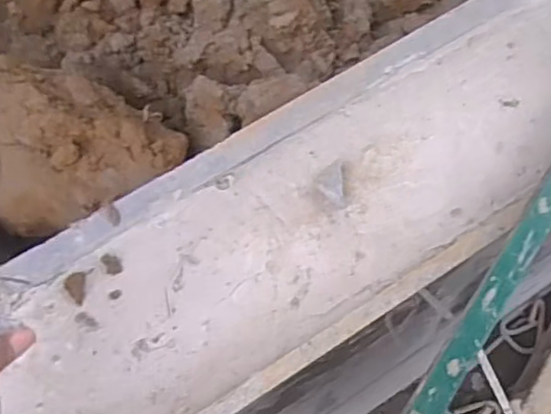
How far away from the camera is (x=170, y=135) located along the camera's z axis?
0.622 metres

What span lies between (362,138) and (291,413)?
0.938m

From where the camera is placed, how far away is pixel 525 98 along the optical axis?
596mm

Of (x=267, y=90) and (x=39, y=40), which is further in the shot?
(x=39, y=40)

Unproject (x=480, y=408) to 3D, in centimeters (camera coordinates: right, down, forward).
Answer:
(45.8, 44.9, 129.8)

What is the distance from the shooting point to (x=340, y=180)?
1.889 ft

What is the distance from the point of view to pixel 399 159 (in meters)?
0.595

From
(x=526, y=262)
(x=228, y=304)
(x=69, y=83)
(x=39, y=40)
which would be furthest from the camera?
(x=39, y=40)

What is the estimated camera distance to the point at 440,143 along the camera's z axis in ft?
1.947

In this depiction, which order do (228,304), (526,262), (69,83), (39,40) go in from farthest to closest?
(39,40)
(69,83)
(228,304)
(526,262)

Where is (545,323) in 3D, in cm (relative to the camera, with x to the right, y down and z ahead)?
(61.8, 26.7, 132.5)

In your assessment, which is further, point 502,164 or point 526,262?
point 502,164

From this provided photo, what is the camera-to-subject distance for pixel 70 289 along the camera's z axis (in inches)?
22.79

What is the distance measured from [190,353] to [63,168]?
207 millimetres

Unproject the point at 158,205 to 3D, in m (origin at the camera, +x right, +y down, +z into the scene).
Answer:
(-0.109, -0.001, 0.594)

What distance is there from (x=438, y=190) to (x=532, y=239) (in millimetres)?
136

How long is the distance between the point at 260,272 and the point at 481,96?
28.6cm

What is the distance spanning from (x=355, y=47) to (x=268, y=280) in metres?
0.309

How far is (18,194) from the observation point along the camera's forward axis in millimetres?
591

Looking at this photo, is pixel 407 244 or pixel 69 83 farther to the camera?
pixel 69 83

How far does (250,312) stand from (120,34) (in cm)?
39.0

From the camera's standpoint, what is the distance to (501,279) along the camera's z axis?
1.450ft

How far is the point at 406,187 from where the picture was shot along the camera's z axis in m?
0.583
